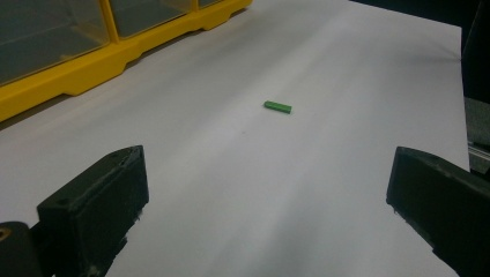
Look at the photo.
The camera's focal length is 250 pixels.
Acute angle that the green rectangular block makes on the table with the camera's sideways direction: 21°
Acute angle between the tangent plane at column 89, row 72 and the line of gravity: 0°
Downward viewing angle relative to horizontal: 46°
